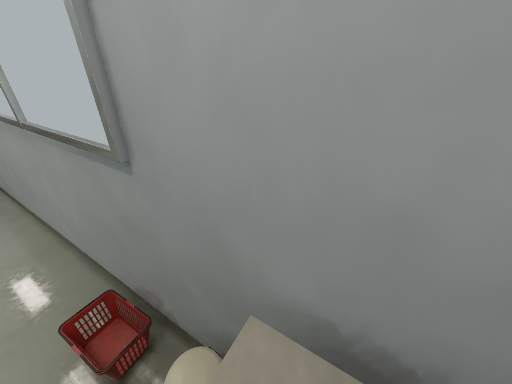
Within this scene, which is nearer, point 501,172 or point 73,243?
point 501,172

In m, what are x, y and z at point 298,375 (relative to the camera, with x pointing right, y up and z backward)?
(0.093, -0.400, -0.453)

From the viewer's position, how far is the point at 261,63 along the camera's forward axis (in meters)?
0.404

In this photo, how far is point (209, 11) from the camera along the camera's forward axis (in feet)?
1.363

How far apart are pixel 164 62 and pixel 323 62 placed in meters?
0.402

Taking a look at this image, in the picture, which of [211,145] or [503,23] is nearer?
[503,23]

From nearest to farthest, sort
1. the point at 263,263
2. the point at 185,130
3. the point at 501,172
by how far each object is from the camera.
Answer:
1. the point at 501,172
2. the point at 185,130
3. the point at 263,263

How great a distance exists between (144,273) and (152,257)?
0.836 ft

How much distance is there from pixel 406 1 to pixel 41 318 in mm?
2300

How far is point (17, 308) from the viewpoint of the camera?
4.817 feet

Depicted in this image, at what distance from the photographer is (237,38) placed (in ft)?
1.341

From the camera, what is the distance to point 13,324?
137.4 cm

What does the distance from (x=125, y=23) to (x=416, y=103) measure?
0.695 metres

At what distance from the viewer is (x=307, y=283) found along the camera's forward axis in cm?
57.9

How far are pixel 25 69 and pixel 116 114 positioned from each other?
0.664 m

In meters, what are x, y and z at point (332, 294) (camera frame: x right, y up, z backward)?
(0.202, -0.271, -0.548)

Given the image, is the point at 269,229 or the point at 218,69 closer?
the point at 218,69

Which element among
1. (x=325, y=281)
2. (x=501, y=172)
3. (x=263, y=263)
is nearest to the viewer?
(x=501, y=172)

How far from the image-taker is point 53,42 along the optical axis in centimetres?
73.4

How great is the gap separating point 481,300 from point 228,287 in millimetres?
694

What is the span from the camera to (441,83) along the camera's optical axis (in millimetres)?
290

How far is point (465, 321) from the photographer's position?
0.402 metres

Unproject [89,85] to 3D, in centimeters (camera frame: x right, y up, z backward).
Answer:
(-58.3, 37.3, -72.6)
